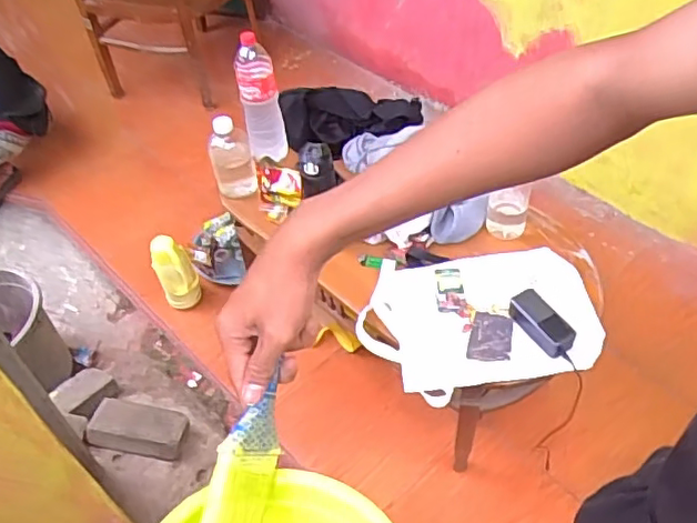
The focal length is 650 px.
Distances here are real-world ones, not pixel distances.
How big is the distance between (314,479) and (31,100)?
2.322 meters

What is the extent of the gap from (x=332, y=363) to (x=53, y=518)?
4.348 ft

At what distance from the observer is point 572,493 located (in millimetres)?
1524

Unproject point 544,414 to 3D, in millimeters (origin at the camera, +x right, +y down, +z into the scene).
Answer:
(495, 387, 1621)

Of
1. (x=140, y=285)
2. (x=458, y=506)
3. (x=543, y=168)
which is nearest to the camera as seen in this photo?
(x=543, y=168)

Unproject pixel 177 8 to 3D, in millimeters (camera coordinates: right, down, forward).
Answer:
(-666, -982, 2525)

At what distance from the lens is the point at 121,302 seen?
7.085 ft

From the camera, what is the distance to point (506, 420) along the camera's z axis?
162.2cm

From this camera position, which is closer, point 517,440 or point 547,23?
point 517,440

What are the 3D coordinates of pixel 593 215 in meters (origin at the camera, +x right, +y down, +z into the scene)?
(0.794, -0.148, 2.088)

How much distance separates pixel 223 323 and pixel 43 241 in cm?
215.1

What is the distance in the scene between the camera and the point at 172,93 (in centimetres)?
279.2

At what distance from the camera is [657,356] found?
5.646 feet

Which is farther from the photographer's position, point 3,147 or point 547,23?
point 3,147

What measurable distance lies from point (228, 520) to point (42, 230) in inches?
87.87

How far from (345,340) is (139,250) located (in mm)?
920

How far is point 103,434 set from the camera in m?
1.515

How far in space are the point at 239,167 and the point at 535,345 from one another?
2.654 feet

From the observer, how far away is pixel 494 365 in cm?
119.3

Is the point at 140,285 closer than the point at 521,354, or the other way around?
the point at 521,354

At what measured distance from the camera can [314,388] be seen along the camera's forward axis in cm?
181.4

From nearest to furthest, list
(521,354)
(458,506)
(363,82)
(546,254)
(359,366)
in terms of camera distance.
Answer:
(521,354)
(546,254)
(458,506)
(359,366)
(363,82)

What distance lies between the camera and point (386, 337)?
125.2 cm
